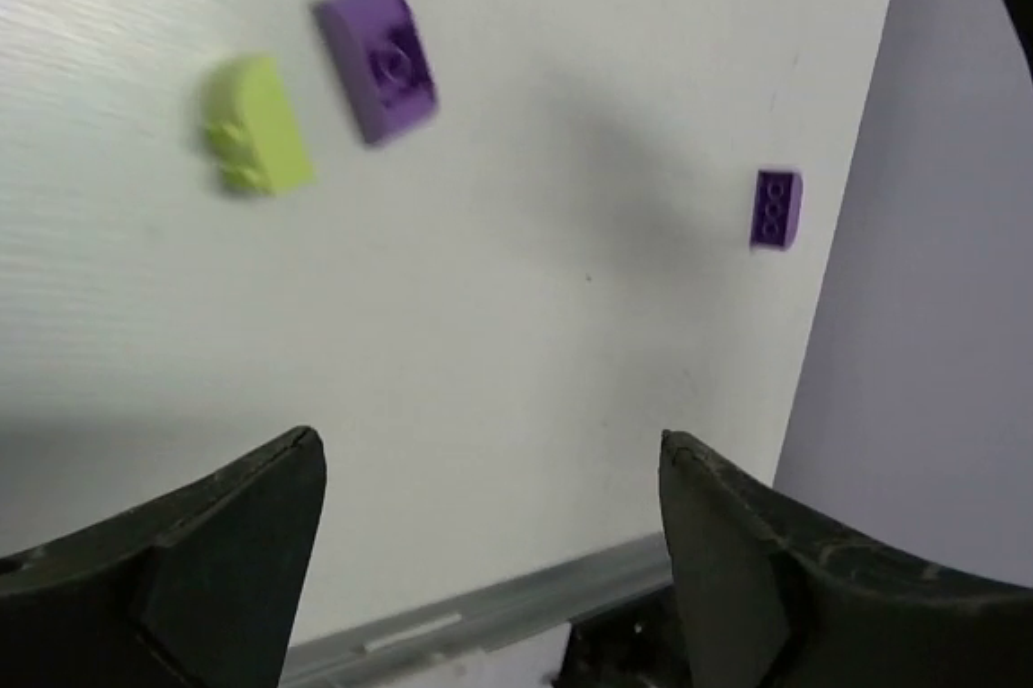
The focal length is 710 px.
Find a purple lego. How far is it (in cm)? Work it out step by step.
Pixel: (367, 22)
Edge pixels: (342, 75), (419, 44)
Size in the image = √((419 - 342)² + (75 - 44)²) = 83 px
Physical size ≈ 3.6 cm
Depth = focal length × physical size / size in the image = 710 × 3.6 / 83 = 30.8 cm
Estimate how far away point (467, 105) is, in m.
0.355
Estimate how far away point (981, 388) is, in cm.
68.1
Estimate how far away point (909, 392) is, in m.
0.724
